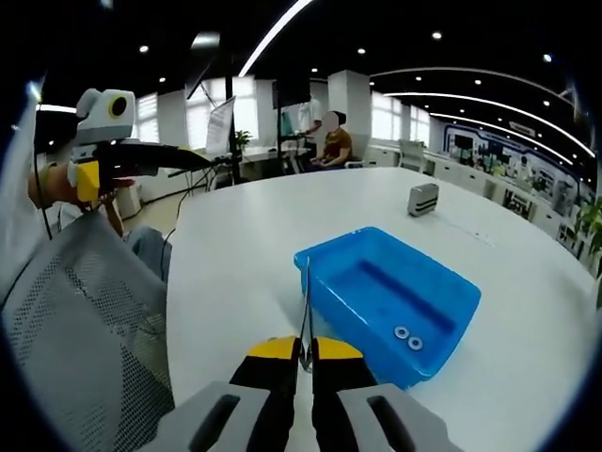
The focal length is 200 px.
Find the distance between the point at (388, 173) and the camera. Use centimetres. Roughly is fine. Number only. 85
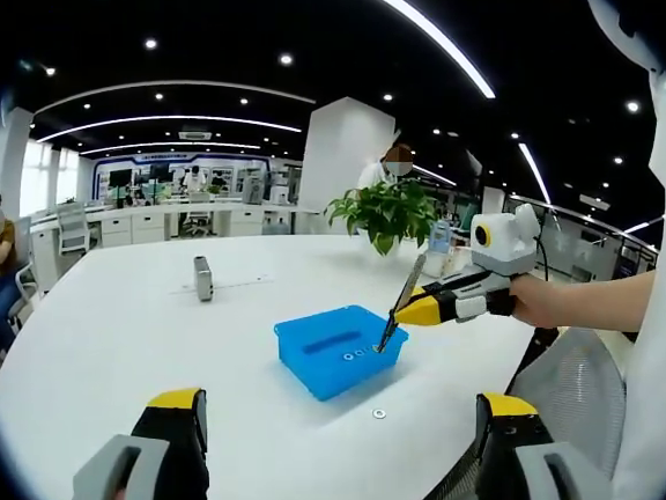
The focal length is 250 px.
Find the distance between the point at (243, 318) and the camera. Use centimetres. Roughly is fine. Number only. 42
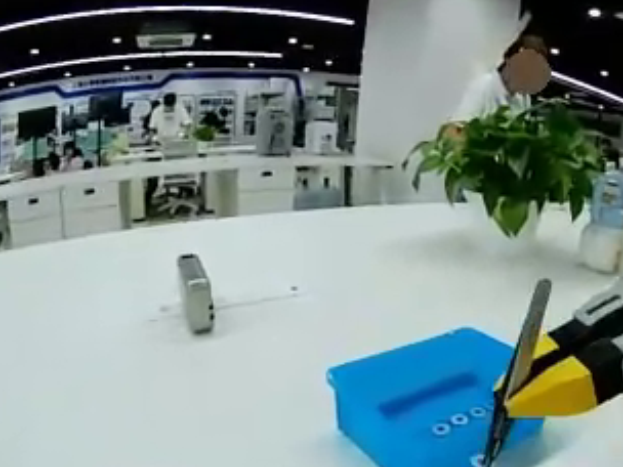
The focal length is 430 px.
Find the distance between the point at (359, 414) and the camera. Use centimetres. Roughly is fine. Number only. 28
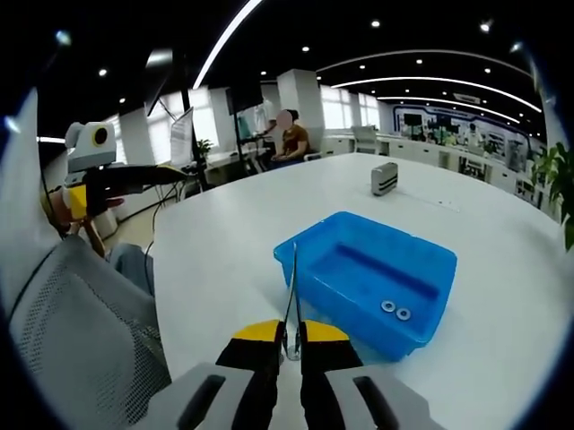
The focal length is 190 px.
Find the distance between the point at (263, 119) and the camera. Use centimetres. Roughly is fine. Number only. 215
